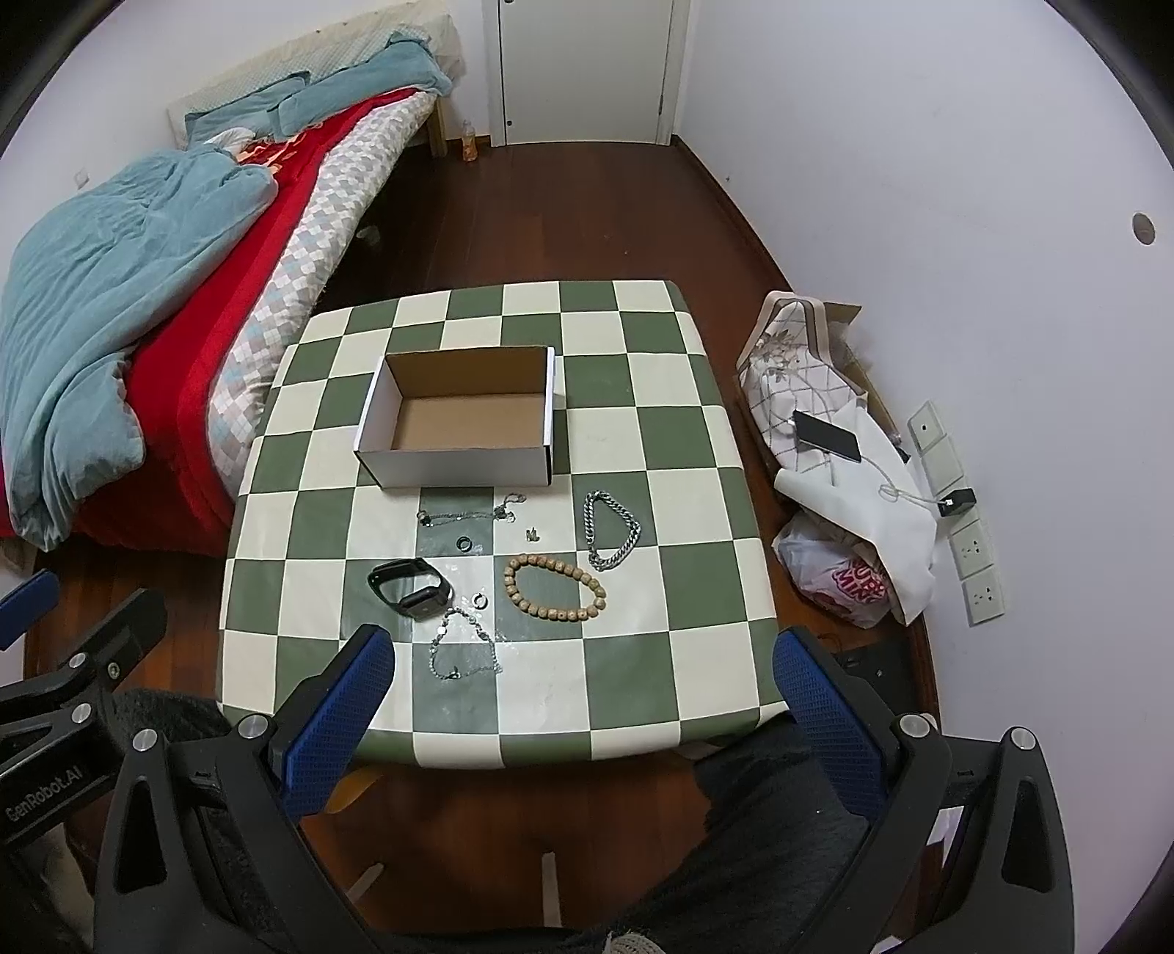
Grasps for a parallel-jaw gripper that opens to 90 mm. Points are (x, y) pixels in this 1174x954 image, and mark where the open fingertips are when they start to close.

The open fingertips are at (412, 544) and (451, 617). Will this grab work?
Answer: Yes

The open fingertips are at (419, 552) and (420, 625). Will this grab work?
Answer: Yes

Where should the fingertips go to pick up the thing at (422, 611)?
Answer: [[393, 549], [430, 630]]

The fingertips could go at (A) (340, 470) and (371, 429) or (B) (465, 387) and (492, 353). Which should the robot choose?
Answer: B

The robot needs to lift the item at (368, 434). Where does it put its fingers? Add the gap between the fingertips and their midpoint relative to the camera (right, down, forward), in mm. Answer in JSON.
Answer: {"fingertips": [[382, 492], [411, 447]], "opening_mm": 52, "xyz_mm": [-176, -28, 402]}

